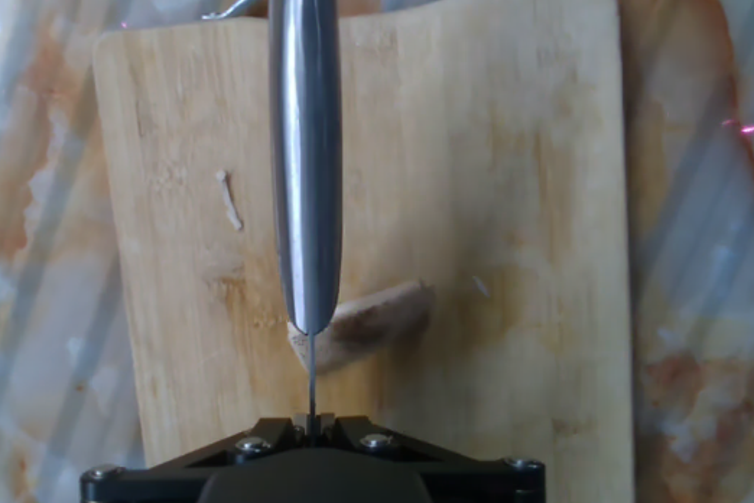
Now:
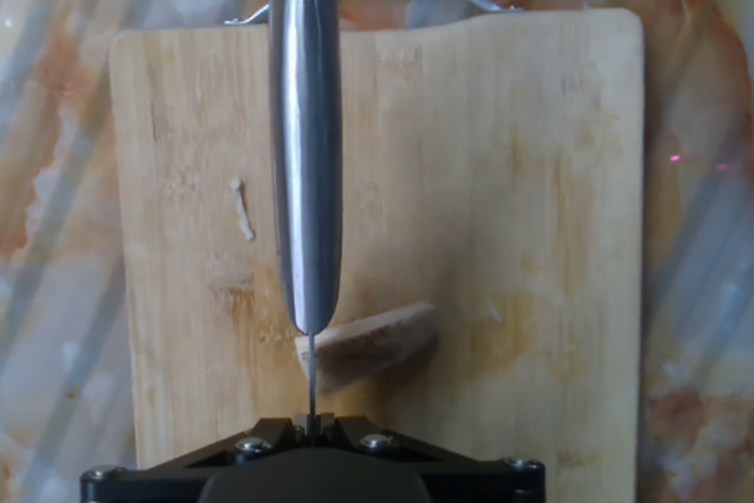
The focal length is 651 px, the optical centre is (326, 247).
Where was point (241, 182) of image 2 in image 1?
[227, 174]
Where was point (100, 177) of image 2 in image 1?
[92, 176]
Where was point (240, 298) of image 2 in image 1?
[232, 286]
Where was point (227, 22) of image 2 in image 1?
[205, 17]
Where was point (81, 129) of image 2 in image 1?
[71, 131]
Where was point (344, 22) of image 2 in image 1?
hidden
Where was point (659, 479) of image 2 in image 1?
[658, 444]
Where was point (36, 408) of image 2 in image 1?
[47, 401]
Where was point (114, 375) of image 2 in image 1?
[119, 366]
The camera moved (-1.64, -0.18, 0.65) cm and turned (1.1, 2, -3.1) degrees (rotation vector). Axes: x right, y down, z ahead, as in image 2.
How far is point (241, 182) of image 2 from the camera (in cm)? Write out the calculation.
Same point in image 1: (227, 174)
Lens distortion: small
Without the rotation = (227, 174) rotated by (-1.1, -2, 3.1) degrees = (208, 180)
Parallax in x = 208 - 241 = -33 px
Pixels from centre = 208 - 326 = -118 px
Depth = (focal length * move right - pixels from centre * move ahead) / parallax = (651 * (-1.64) - (-118) * 0.65) / (-33) = (-1067.64 - (-76.7)) / (-33) = -990.94 / (-33) = 30.0 cm
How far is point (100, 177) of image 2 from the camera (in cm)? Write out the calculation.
Same point in image 1: (92, 176)
Lens distortion: small
Without the rotation = (92, 176) rotated by (-1.1, -2, 3.1) degrees = (70, 174)
Parallax in x = 70 - 100 = -30 px
Pixels from centre = 70 - 326 = -256 px
Depth = (focal length * move right - pixels from centre * move ahead) / parallax = (651 * (-1.64) - (-256) * 0.65) / (-30) = (-1067.64 - (-166.4)) / (-30) = -901.24 / (-30) = 30.0 cm
